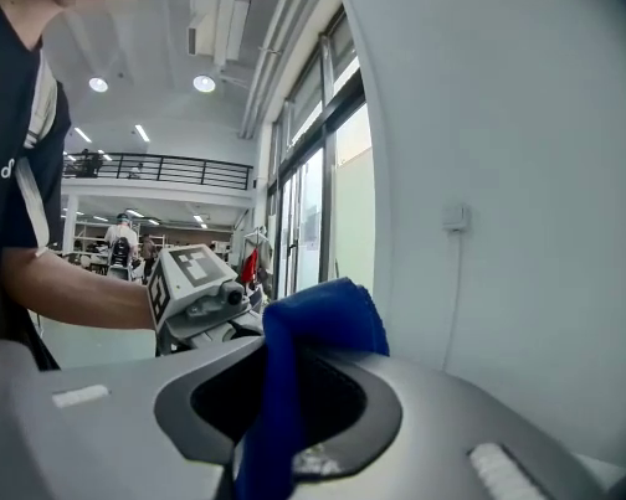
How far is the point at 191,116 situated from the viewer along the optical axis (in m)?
3.849

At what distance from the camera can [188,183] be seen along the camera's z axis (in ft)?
13.547

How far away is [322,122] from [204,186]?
393.1 cm

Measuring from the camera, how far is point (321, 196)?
1911 mm

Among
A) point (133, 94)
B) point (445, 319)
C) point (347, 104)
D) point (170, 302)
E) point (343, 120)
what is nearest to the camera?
point (170, 302)

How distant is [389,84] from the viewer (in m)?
0.760

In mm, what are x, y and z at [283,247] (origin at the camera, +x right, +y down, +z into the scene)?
(-463, -39, 2983)

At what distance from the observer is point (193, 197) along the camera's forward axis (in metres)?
4.249

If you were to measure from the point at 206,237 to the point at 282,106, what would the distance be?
4.843 m

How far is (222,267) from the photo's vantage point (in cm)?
21.0

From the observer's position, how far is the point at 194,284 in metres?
0.166

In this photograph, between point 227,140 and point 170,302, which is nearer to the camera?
point 170,302

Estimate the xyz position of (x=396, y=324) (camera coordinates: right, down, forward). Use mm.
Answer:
(356, 309, 748)

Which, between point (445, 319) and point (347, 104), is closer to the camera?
point (445, 319)

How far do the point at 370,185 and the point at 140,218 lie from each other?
6827mm

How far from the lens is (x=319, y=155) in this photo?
2069 mm

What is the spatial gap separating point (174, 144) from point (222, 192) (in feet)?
6.774

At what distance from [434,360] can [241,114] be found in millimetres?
6354

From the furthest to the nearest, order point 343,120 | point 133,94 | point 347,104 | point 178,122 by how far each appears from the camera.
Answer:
point 178,122 > point 133,94 > point 343,120 > point 347,104

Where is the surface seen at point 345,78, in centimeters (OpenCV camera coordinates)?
(43.2, -189.4, 167.8)

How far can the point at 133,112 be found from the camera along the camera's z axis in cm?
293.9

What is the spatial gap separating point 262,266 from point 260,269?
0.089 m

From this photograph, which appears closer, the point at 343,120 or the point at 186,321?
the point at 186,321
